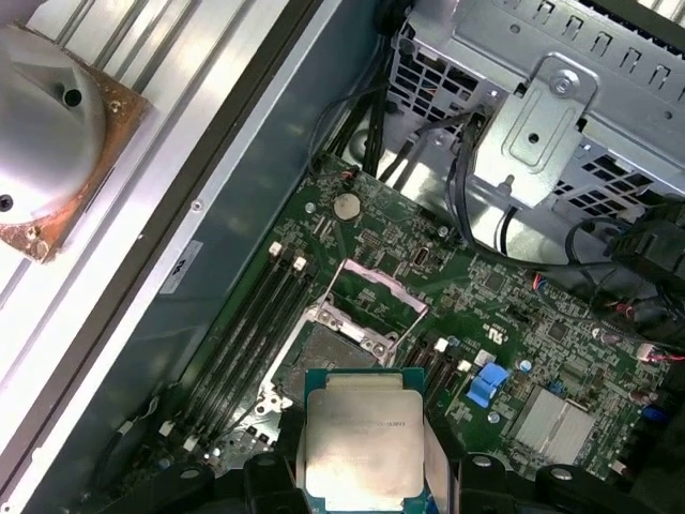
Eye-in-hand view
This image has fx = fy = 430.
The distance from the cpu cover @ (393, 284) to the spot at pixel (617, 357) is 17.5cm.
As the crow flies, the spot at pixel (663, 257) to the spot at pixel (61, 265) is 42.2cm.
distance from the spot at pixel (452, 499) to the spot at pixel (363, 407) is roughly 5.3cm
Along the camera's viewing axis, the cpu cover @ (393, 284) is 30.6cm out.
